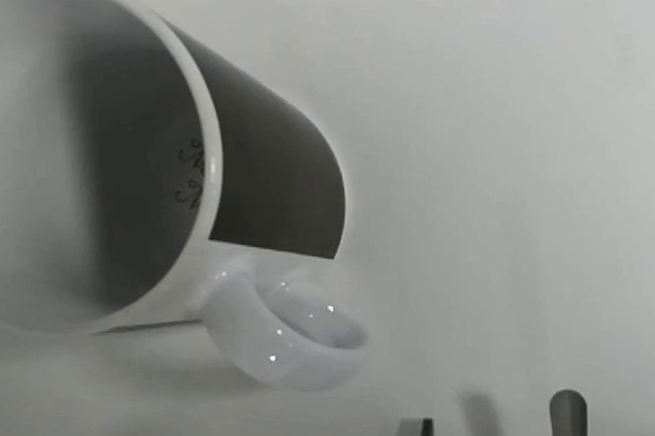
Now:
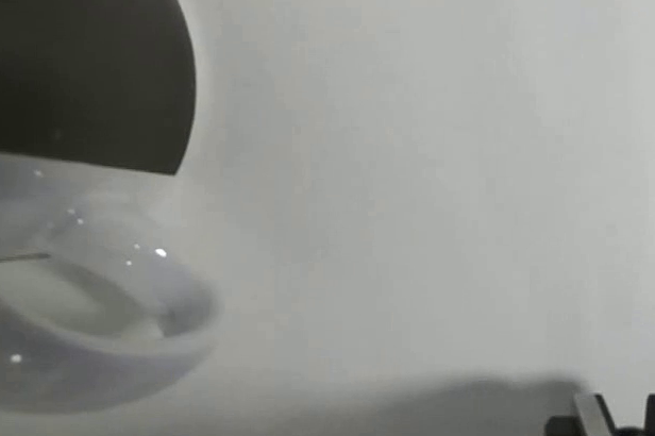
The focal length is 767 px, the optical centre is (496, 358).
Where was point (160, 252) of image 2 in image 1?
[329, 308]
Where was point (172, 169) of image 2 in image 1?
[332, 255]
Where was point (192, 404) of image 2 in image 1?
[348, 411]
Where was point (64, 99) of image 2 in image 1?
[287, 218]
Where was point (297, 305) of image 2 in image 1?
[414, 338]
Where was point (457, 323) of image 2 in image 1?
[522, 342]
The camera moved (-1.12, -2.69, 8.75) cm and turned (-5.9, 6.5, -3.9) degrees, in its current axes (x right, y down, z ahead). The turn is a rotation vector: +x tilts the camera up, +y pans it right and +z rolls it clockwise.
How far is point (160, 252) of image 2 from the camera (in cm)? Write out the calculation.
Same point in image 1: (329, 308)
Lens distortion: small
With the camera's turn undone = (329, 308) rotated by (5.9, -6.5, 3.9) degrees = (239, 210)
Shift in x = 239 - 160 = 79 px
Pixels from centre = 239 - 496 = -257 px
Depth = (focal length * move right - pixels from centre * move ahead) / shift = (767 * (-1.12) - (-257) * 8.75) / 79 = (-859.04 - (-2248.75)) / 79 = 1389.71 / 79 = 17.6 cm
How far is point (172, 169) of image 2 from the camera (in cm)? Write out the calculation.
Same point in image 1: (332, 255)
Lens distortion: small
With the camera's turn undone = (332, 255) rotated by (5.9, -6.5, 3.9) degrees = (245, 154)
Shift in x = 245 - 172 = 73 px
Pixels from centre = 245 - 496 = -251 px
Depth = (focal length * move right - pixels from centre * move ahead) / shift = (767 * (-1.12) - (-251) * 8.75) / 73 = (-859.04 - (-2196.25)) / 73 = 1337.21 / 73 = 18.3 cm
